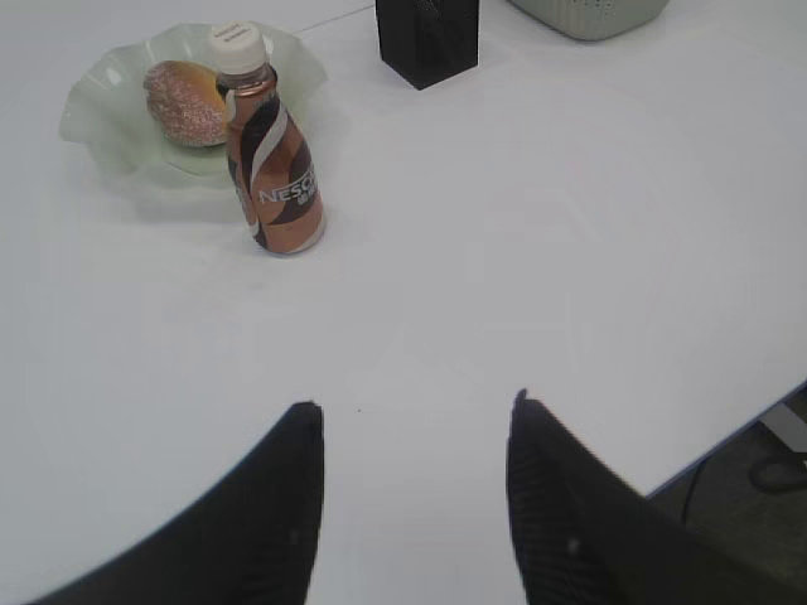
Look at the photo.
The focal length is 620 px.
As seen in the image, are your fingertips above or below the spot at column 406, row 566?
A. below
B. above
B.
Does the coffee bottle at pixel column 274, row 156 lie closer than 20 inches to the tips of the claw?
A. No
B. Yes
B.
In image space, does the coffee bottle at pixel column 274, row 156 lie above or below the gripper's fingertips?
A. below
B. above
B.
